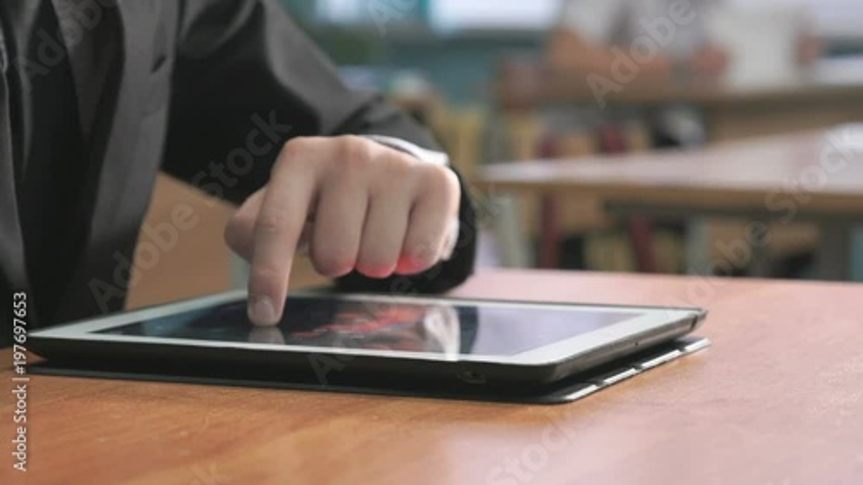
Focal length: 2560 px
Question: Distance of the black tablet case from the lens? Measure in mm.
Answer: around 1042 mm

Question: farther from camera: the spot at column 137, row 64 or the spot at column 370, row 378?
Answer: the spot at column 137, row 64

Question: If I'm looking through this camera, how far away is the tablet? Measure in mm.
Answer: around 1096 mm

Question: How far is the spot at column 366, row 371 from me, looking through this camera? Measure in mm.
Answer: around 1044 mm

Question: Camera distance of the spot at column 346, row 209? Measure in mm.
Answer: around 1182 mm

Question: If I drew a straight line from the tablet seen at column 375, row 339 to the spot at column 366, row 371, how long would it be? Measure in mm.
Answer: around 54 mm

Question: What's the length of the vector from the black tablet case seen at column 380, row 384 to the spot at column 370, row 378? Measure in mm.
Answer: around 7 mm

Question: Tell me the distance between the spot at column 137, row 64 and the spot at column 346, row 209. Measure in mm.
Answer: around 223 mm

